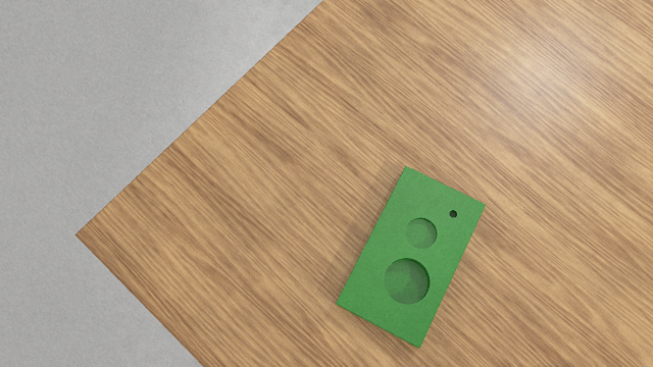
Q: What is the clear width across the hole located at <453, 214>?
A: Approx. 7 mm
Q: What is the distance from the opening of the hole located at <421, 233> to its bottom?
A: Approx. 5 mm
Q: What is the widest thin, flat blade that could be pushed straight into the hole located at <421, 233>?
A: Approx. 26 mm
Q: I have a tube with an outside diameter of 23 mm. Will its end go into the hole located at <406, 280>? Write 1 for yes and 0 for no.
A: 1
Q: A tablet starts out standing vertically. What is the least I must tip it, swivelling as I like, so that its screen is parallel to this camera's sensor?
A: Approx. 74 deg
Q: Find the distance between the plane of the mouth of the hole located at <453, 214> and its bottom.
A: Approx. 7 mm
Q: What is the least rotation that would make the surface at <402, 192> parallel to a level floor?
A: Approx. 0 deg
